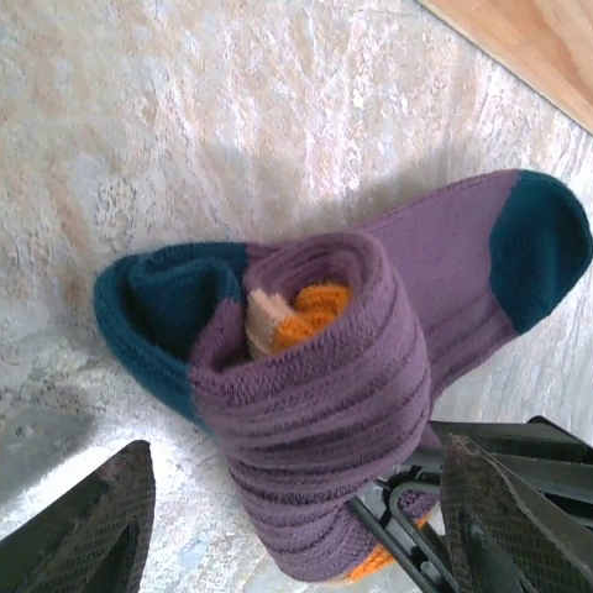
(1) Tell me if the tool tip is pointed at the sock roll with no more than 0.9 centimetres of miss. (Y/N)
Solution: N
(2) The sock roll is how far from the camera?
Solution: In this image, the depth of the sock roll is roughly 9.0 centimetres.
